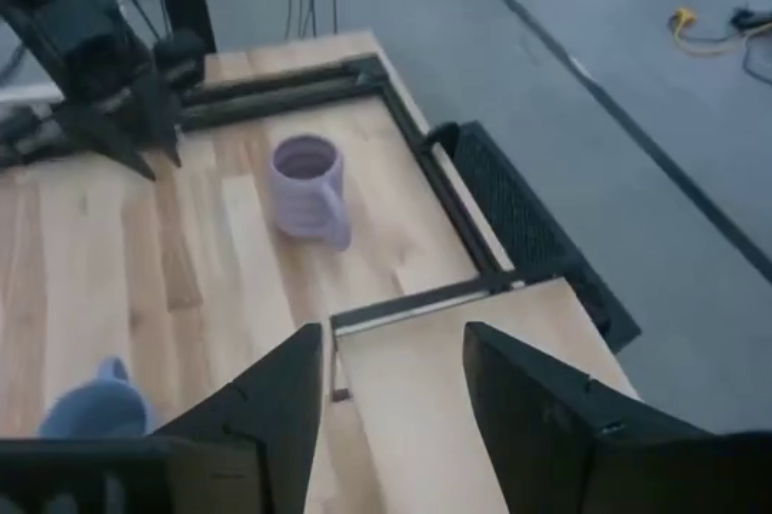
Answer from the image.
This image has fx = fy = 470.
### Going sideways from the right border of the picture to the handle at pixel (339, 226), would the path cross the light blue mug's horizontal position?
no

### Sweeping a vertical line from the image's left edge toward its right, would it reach the light blue mug before the handle?
yes

### Reading the photo row by row from the top, which of the handle or the light blue mug would you reach first?
the handle

